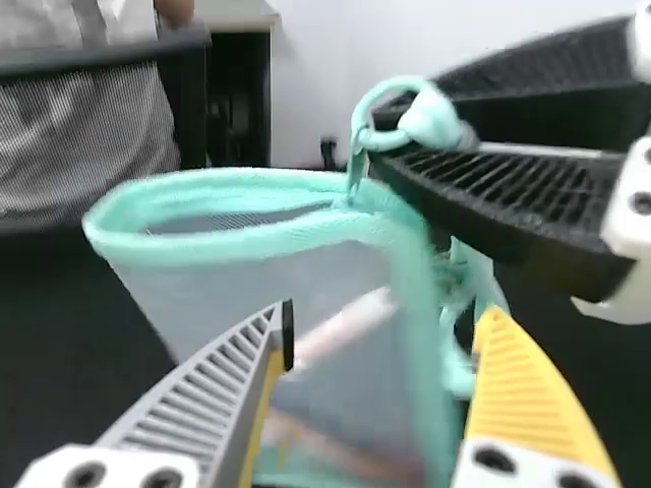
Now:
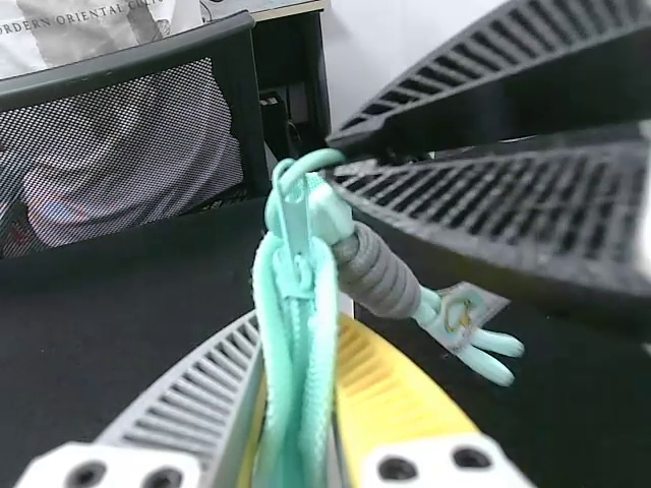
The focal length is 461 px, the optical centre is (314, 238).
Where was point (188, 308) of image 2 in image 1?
[111, 311]
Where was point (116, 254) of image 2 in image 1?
[37, 250]
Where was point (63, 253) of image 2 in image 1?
out of view
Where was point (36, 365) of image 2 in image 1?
out of view
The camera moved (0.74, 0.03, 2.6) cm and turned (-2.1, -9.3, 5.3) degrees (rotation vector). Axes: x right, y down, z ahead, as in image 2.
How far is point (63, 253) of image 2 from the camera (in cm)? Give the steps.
Match in image 1: out of view, so can't triangulate
Estimated depth: about 50.7 cm
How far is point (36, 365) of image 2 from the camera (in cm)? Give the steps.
Match in image 1: out of view, so can't triangulate
Estimated depth: about 39.2 cm
